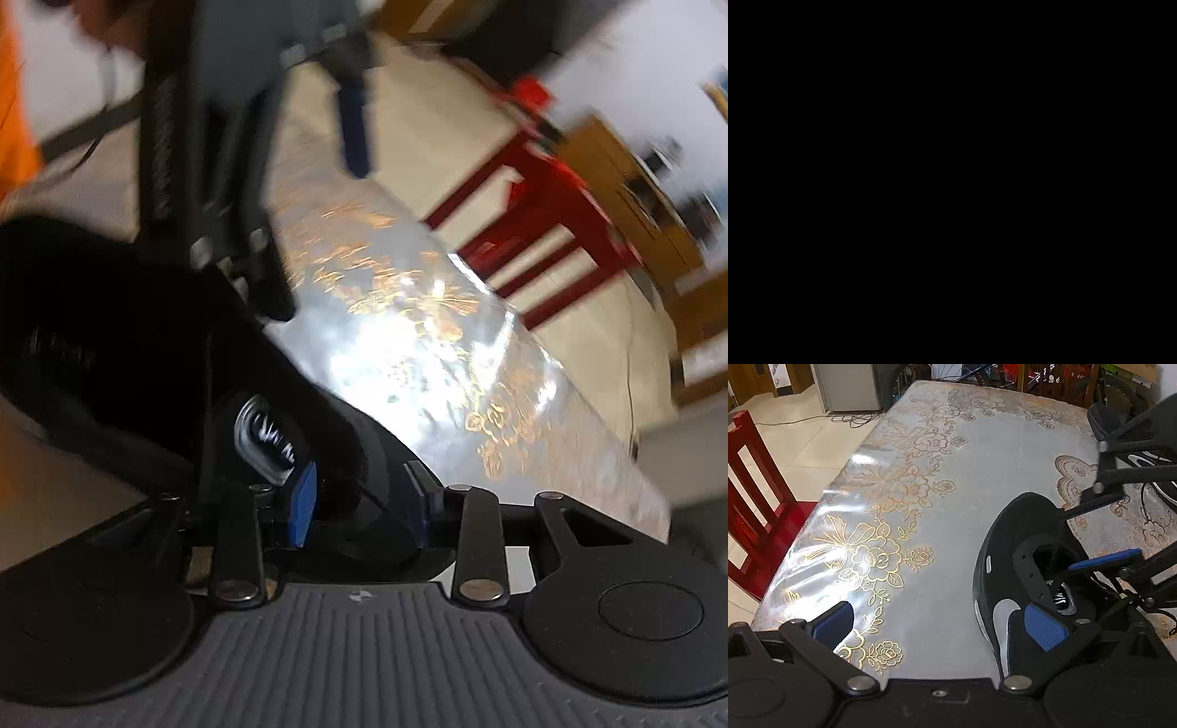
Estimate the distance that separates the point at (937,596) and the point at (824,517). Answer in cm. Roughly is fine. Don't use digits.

eighteen centimetres

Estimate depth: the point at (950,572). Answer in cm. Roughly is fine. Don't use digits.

twenty-eight centimetres

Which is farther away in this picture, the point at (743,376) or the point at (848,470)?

the point at (743,376)

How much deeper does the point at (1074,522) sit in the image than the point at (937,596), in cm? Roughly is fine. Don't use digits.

six centimetres

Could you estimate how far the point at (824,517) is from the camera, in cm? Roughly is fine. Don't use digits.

thirty-two centimetres

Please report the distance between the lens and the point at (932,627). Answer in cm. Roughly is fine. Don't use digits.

twenty-five centimetres

